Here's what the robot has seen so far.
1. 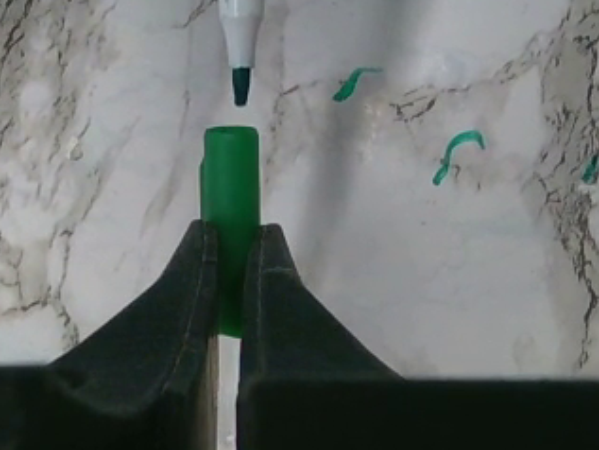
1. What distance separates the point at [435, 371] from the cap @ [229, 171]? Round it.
The segment joining the point at [435, 371] and the cap @ [229, 171] has a length of 4 inches.
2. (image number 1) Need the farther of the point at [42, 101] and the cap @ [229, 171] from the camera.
From the camera's viewpoint, the farther of the point at [42, 101] and the cap @ [229, 171] is the point at [42, 101].
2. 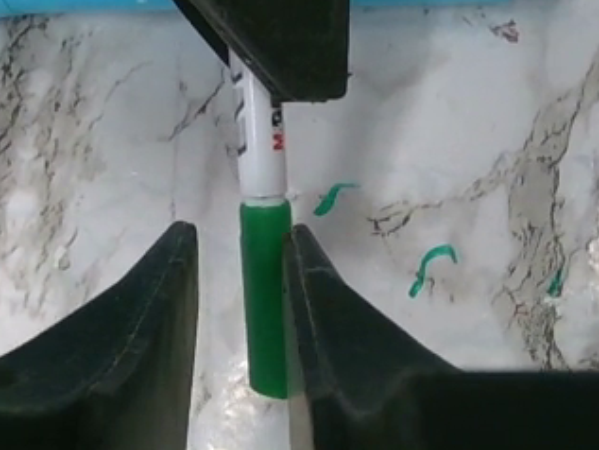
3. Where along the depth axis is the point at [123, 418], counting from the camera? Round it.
The camera depth at the point at [123, 418] is 3 inches.
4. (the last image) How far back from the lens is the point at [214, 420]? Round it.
Seen from the camera, the point at [214, 420] lies at a depth of 9 inches.
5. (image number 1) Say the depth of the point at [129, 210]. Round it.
The point at [129, 210] appears at a camera distance of 9 inches.
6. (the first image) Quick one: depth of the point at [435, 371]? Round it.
The z-distance from the camera to the point at [435, 371] is 8 inches.
